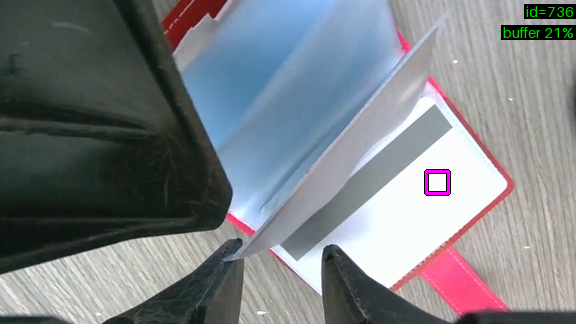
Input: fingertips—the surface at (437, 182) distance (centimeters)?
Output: 8.6 centimeters
